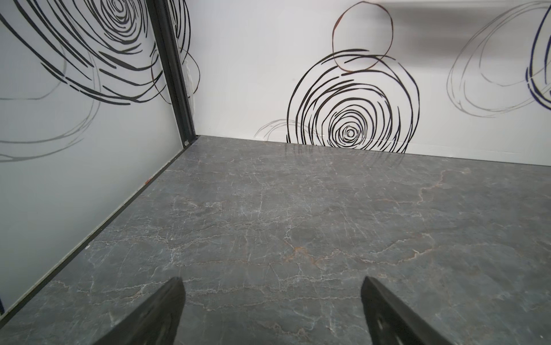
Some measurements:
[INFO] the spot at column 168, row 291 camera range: 0.080 meters.
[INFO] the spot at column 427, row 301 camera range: 0.198 meters.
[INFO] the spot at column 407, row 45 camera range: 0.398 meters.
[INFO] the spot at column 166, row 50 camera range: 0.429 meters.
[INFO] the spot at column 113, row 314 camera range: 0.183 meters.
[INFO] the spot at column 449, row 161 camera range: 0.432 meters.
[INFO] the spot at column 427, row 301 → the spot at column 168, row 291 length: 0.247 meters.
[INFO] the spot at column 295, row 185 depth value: 0.348 meters.
